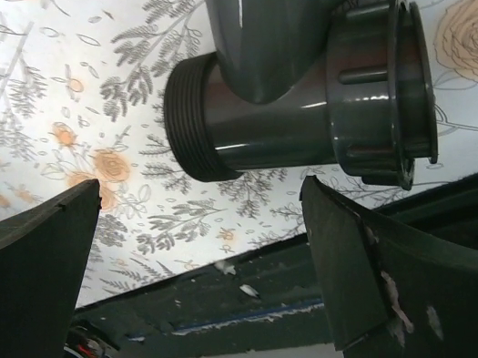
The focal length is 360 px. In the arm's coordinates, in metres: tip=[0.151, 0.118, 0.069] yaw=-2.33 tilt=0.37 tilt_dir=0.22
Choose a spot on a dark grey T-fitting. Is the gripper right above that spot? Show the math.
Dark grey T-fitting: at (306, 85)
Where the gripper would land: (206, 178)
Offset right in the image ≈ 0.034 m
Offset up in the image ≈ 0.049 m
Image right, in the arm's axes = (cos(yaw), sin(yaw)) = (cos(-2.33), sin(-2.33)) = (-0.688, -0.725)
Image up, in the arm's axes = (-sin(yaw), cos(yaw)) = (0.725, -0.688)
Move = offset right × image right + offset up × image up = 0.034 × (-0.688, -0.725) + 0.049 × (0.725, -0.688) = (0.012, -0.058) m
New position = tip + move = (0.151, 0.118) + (0.012, -0.058) = (0.163, 0.060) m
Distance to move = √(0.012² + (-0.058)²) = 0.059 m
Lined up (within 0.02 m)? 0.059 ≥ 0.02, so no
